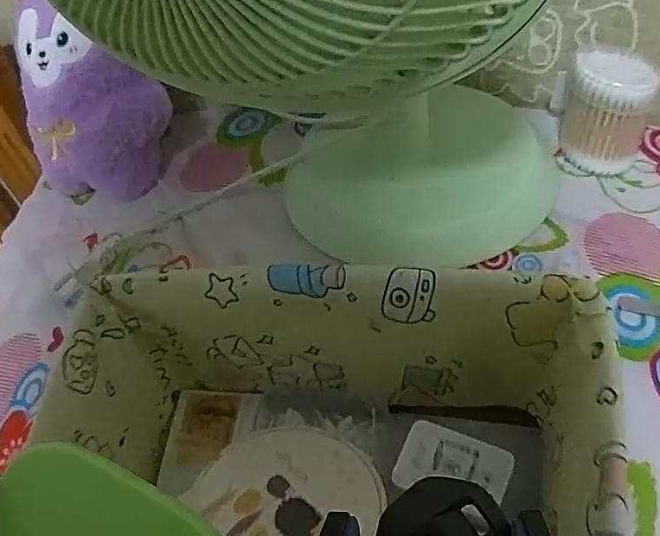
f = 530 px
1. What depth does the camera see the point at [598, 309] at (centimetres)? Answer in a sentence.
The camera is 14.9 centimeters from the point at [598, 309].
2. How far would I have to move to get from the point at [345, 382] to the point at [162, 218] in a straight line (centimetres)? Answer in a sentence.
I get 21.8 centimeters.
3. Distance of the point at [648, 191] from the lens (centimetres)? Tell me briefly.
30.5 centimeters or so.
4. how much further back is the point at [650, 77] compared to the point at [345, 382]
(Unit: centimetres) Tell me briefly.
by 6.0 centimeters
